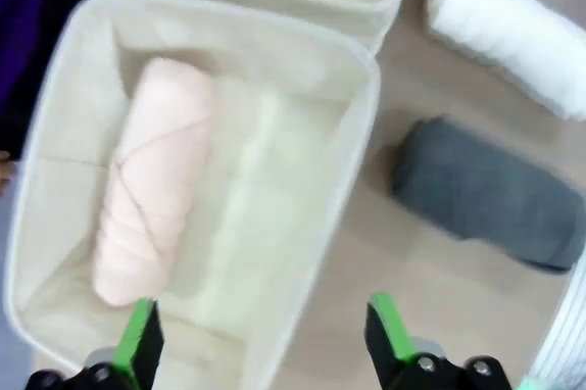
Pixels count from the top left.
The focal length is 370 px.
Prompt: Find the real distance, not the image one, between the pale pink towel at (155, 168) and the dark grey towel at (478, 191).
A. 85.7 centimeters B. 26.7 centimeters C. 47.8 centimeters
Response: B

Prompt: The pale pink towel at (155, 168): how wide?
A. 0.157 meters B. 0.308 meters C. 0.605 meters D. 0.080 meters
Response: D

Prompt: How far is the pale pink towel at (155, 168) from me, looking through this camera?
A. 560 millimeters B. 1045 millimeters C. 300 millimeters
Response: C

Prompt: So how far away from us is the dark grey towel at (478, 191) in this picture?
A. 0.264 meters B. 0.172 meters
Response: A

